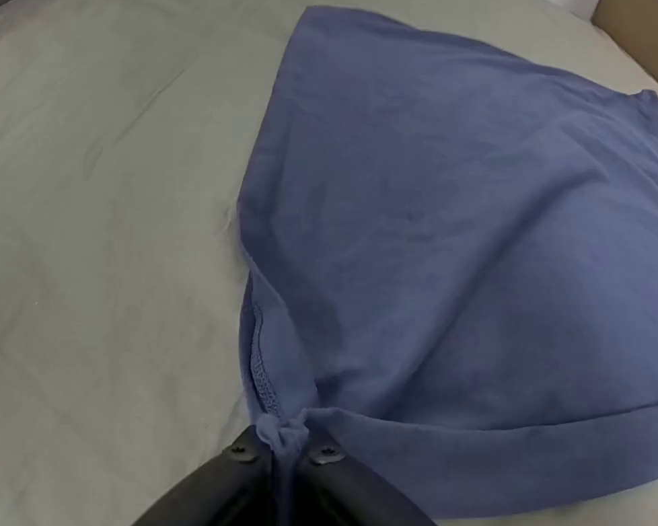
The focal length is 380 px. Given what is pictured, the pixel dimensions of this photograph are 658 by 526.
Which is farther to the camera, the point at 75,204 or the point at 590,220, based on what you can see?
the point at 590,220

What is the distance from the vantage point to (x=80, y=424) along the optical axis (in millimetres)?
129

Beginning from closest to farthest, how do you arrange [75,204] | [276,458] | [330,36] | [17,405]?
[276,458] < [17,405] < [75,204] < [330,36]

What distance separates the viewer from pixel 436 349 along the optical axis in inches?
6.70

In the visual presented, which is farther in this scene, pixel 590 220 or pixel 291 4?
pixel 291 4

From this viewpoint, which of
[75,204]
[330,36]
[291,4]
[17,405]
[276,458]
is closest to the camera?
[276,458]

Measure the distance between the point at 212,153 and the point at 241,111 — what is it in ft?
0.17

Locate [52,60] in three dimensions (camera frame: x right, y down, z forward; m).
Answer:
(-0.278, -0.211, 0.284)

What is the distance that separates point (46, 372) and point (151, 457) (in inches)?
2.57

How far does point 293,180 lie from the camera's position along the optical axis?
22.0 centimetres

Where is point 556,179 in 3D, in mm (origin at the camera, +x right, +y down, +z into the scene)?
(169, -60, 247)

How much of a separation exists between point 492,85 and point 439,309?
0.26 m

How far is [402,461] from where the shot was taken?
5.39 inches

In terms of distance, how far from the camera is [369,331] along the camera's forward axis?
0.17 m

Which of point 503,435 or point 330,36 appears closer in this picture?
point 503,435

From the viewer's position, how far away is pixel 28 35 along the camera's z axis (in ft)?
1.08

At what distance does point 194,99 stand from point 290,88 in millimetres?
75

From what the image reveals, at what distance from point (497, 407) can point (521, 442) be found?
2.1cm

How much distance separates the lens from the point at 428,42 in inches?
14.11

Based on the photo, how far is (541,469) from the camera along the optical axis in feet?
0.47

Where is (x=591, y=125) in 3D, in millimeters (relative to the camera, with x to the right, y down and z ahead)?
(264, -134, 309)

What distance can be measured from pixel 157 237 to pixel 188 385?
0.271 ft

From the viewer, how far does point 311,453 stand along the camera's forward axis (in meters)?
0.09
